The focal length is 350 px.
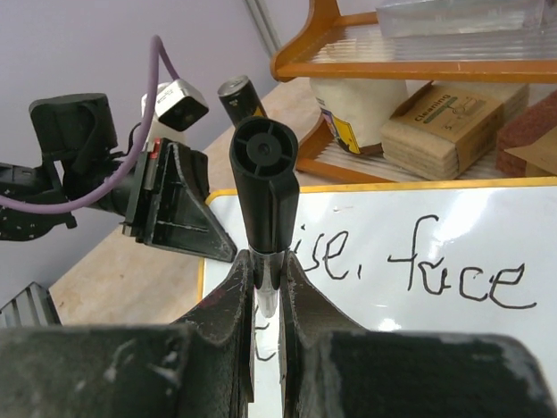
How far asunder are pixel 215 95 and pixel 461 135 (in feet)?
1.88

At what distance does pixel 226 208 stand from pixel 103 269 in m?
0.40

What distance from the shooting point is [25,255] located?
25.69 inches

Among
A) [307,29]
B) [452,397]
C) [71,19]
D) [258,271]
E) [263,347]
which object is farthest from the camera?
[71,19]

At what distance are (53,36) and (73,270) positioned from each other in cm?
40.9

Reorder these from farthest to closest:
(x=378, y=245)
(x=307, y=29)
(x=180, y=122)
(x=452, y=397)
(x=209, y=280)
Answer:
1. (x=307, y=29)
2. (x=180, y=122)
3. (x=209, y=280)
4. (x=378, y=245)
5. (x=452, y=397)

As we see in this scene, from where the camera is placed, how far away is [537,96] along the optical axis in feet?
1.32

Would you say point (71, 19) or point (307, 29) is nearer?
point (307, 29)

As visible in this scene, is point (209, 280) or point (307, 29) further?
point (307, 29)

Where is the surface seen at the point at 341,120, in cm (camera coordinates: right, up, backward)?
(8.4, 11.9, -46.9)

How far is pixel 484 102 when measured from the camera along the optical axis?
390 millimetres

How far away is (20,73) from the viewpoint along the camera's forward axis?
1.851ft

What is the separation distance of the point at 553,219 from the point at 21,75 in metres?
0.72

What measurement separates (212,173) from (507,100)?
485 mm

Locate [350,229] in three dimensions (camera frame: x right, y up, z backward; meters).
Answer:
(0.054, -0.016, -0.262)

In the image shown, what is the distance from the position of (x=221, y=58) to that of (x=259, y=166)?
0.79 m

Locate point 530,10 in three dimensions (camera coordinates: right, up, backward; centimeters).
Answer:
(21.8, 17.2, -30.0)

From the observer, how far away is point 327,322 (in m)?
0.08

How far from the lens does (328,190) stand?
27.1 centimetres

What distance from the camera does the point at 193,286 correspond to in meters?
0.49

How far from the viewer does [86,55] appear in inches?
24.19

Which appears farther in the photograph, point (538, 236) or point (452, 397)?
point (538, 236)

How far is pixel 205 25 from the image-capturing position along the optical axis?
28.94 inches
